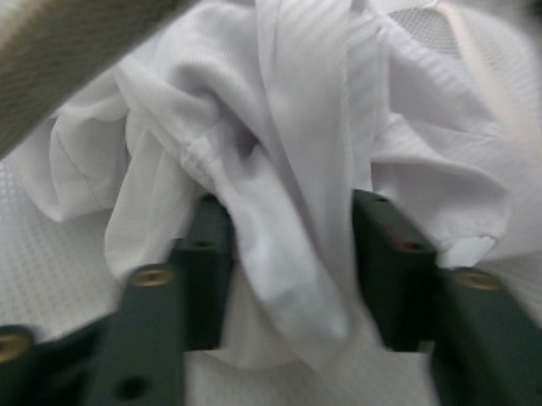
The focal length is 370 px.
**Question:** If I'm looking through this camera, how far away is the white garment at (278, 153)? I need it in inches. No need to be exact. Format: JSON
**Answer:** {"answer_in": 4}

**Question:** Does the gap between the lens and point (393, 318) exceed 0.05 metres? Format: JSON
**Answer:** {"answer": true}

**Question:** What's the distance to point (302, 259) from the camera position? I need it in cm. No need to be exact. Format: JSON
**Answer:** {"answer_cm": 8}

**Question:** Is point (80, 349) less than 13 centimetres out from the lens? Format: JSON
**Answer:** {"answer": true}

